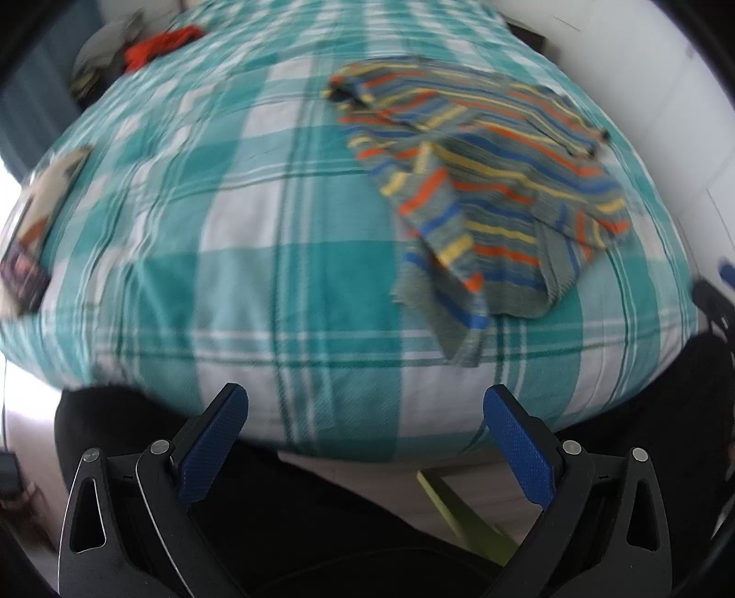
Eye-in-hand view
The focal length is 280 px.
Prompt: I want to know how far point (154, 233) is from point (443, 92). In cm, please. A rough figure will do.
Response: 42 centimetres.

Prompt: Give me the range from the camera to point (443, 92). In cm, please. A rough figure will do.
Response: 32 centimetres.

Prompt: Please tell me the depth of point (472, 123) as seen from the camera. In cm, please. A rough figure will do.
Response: 29 centimetres.

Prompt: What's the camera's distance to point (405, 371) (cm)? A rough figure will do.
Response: 20 centimetres.

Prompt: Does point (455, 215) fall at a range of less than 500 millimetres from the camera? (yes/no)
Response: Yes.

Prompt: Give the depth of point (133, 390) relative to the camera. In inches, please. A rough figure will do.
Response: 8 inches.

